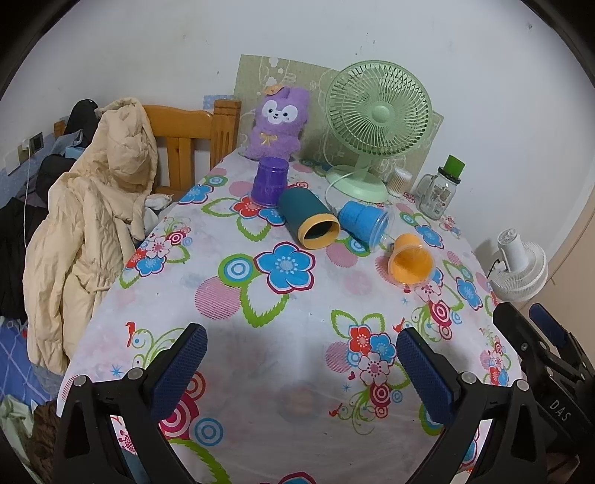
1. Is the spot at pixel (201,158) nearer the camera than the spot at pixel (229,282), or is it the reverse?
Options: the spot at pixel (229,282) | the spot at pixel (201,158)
the spot at pixel (229,282)
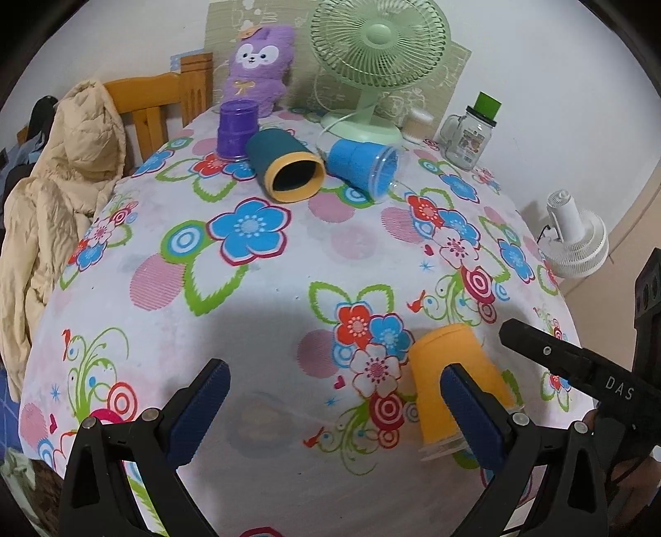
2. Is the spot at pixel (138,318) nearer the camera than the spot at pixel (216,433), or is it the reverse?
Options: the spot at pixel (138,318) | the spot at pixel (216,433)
the spot at pixel (216,433)
